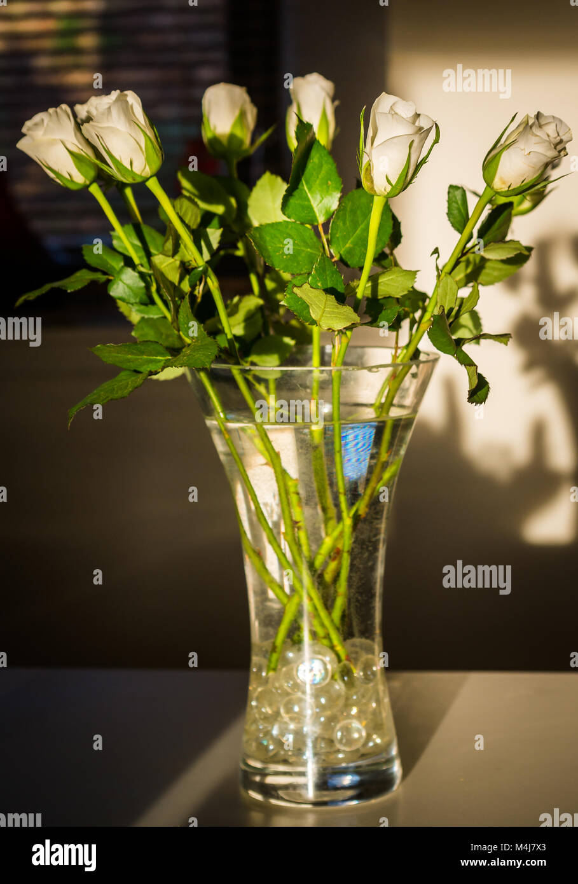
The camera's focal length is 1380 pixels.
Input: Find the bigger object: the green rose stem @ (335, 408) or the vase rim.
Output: The green rose stem
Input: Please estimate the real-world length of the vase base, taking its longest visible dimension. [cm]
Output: 10.1cm
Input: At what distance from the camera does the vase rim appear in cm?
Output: 96.1cm
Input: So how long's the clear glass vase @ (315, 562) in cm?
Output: 29.0cm
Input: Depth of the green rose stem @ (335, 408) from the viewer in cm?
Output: 85.3cm
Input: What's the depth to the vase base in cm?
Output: 88.2cm
